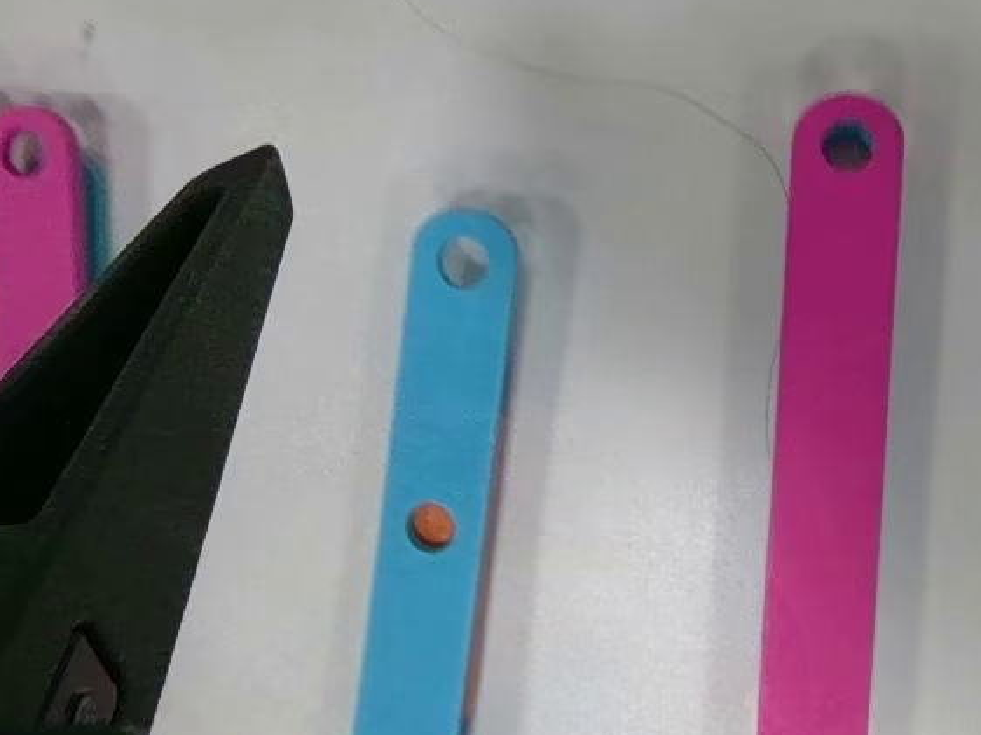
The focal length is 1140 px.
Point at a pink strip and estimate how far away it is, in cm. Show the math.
Location: (842, 226)
Opposite edges: (774, 453), (884, 460)
Apparent size = sqrt((884 - 774)^2 + (460 - 453)^2) = 110 px
Real size: about 1.9 cm
Distance = focal length * real size / apparent size = 1140 * 1.9 / 110 = 19.7 cm
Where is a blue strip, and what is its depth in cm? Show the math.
Location: (454, 365)
Opposite edges: (383, 513), (487, 526)
Apparent size = sqrt((487 - 383)^2 + (526 - 513)^2) = 105 px
Real size: about 2.0 cm
Distance = focal length * real size / apparent size = 1140 * 2.0 / 105 = 21.7 cm
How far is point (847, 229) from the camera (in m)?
0.200
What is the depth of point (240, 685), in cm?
22.8
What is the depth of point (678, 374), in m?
0.216
